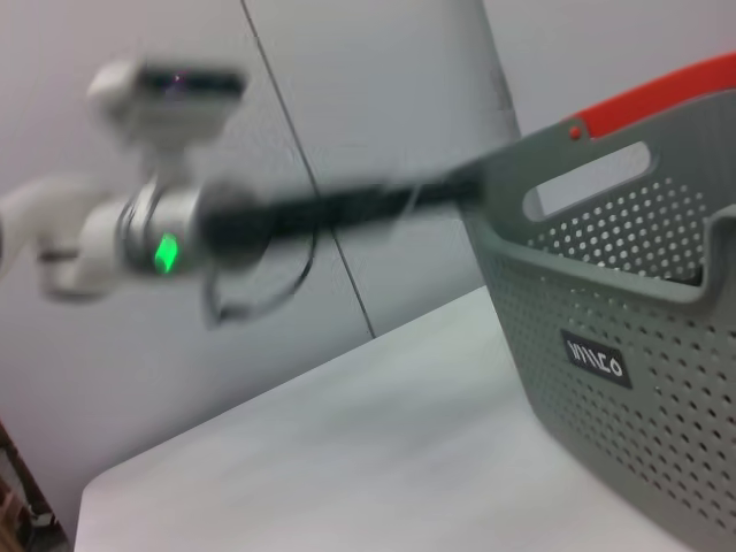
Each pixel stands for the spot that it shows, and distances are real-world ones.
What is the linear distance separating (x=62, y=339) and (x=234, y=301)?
188mm

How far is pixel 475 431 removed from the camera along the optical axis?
55.2 centimetres

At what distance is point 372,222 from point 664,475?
21.1 cm

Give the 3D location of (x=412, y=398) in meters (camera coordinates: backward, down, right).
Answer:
(-0.650, 0.112, 0.035)

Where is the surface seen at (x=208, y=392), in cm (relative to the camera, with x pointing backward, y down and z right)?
(-83.0, 13.6, -19.8)

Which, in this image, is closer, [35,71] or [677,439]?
[677,439]

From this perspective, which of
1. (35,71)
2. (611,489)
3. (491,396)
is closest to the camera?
(611,489)

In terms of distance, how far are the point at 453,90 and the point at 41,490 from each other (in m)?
0.67

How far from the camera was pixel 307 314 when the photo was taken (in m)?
0.85

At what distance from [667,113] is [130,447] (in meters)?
0.66

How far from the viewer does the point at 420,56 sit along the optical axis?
835mm

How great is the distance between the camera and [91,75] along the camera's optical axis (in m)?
0.74

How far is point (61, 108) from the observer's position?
73.4 cm

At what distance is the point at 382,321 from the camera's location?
0.88m

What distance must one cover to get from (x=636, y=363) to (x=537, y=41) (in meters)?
0.53

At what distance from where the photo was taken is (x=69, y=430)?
31.16 inches

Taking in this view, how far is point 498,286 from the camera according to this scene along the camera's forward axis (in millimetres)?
465

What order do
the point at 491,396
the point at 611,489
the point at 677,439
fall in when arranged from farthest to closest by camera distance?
the point at 491,396
the point at 611,489
the point at 677,439

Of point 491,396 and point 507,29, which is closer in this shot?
point 491,396

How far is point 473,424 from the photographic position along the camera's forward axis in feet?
1.85

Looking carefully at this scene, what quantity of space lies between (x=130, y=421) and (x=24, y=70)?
39.5cm

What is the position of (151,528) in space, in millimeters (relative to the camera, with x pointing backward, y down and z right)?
(-612, 218, -195)
